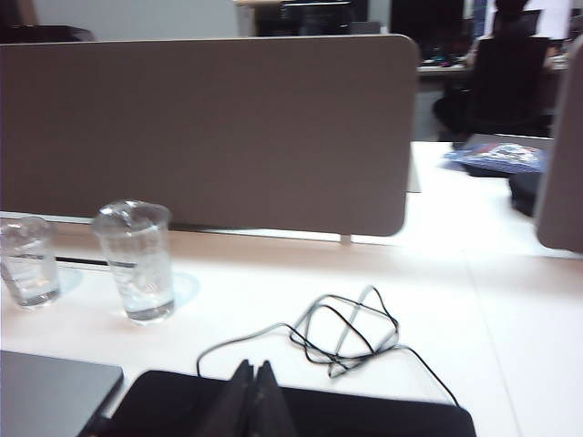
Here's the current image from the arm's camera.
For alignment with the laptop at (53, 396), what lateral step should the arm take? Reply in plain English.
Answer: 25.0 cm left.
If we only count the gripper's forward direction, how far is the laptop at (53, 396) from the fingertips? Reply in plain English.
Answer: About 20.4 cm along the axis.
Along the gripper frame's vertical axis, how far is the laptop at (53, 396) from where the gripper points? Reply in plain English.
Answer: Roughly 30.5 cm down.
